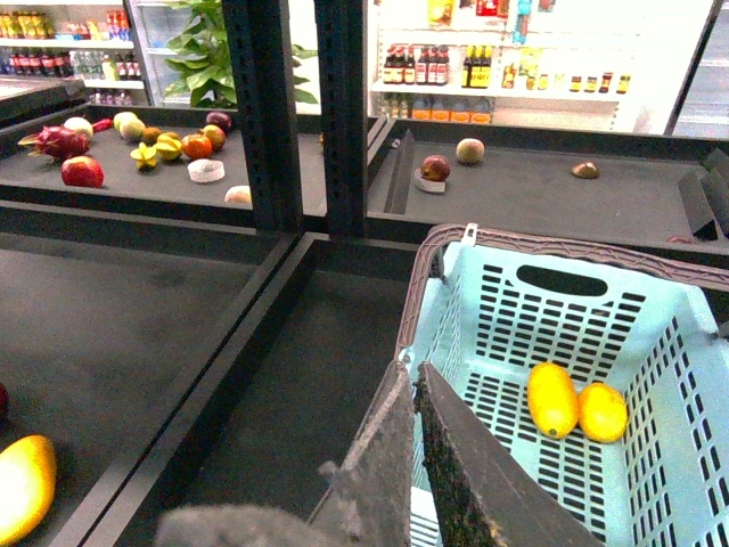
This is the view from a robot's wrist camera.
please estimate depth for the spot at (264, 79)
74.2 cm.

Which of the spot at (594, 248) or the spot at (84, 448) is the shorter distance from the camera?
The spot at (594, 248).

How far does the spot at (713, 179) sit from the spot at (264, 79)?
118.7 cm.

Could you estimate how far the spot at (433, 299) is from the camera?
45.6 cm.

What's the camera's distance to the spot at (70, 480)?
51.0 cm.

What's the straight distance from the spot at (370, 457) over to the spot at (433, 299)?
39.1 cm.

